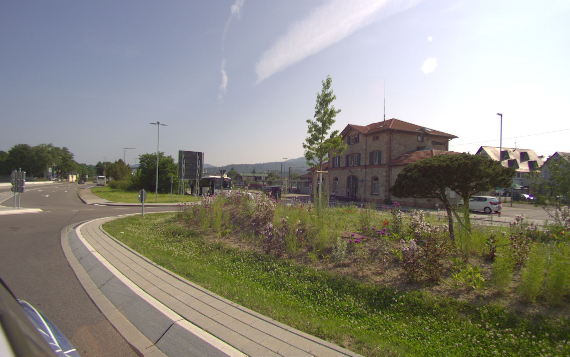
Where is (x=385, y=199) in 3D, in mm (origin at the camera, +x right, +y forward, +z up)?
(12358, 34967, -2492)

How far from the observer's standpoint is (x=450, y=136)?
37384 mm

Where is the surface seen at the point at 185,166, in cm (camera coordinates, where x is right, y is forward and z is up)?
(-1225, 3808, 142)

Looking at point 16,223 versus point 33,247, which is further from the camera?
point 16,223

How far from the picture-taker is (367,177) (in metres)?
38.0

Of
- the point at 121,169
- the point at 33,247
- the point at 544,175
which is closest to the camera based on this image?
the point at 33,247

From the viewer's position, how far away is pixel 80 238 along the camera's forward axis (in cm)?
780

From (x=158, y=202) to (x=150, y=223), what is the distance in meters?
20.8

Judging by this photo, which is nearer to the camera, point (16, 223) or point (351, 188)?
point (16, 223)

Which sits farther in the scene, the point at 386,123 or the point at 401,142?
the point at 386,123

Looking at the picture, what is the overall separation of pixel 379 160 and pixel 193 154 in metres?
23.6

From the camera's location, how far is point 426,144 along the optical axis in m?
36.8

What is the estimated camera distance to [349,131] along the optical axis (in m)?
41.7

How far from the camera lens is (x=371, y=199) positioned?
3723 centimetres

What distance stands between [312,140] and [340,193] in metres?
30.5

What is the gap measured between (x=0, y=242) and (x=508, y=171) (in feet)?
43.9

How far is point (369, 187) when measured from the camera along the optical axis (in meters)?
37.6

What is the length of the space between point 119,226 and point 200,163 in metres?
28.9

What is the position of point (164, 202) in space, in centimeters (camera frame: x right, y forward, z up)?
(-1298, 3305, -270)

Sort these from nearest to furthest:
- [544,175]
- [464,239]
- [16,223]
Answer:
[464,239] → [544,175] → [16,223]

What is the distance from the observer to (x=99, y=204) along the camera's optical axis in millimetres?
30987

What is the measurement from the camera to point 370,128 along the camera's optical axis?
138 ft

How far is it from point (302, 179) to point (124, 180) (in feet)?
124
